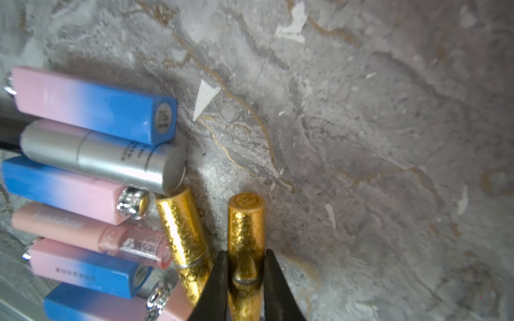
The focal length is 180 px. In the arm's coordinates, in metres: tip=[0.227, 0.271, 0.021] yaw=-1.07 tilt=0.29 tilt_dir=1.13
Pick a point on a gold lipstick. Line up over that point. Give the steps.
Gold lipstick: pixel (177, 210)
Going straight down, the gripper lands at: (247, 260)
Error right in the image ≈ -0.034 m
Error up in the image ≈ 0.028 m
Image right, in the arm's axes = (cos(yaw), sin(yaw)) = (cos(-1.07), sin(-1.07)) = (0.480, -0.877)
Image up, in the arm's axes = (-sin(yaw), cos(yaw)) = (0.877, 0.480)
Move = error right · image right + error up · image up = -0.034 · (0.480, -0.877) + 0.028 · (0.877, 0.480) = (0.008, 0.043) m
New position = tip + move = (0.227, 0.271) + (0.008, 0.043) = (0.235, 0.314) m
Distance to move = √(0.008² + 0.043²) = 0.044 m
Lined up to begin with (within 0.02 m)? 0.044 ≥ 0.02, so no
